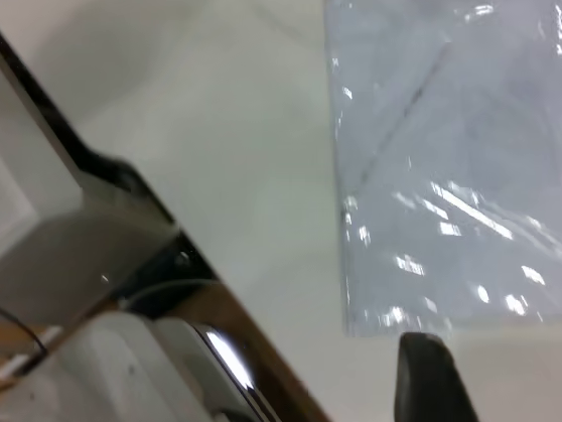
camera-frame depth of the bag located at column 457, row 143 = 49.5 cm.
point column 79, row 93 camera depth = 61.1 cm.
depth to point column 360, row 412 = 48.8 cm.
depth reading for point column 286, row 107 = 55.2 cm.
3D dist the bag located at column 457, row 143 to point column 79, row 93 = 36.7 cm.
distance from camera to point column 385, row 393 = 48.5 cm.
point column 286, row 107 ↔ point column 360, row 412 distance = 26.7 cm.
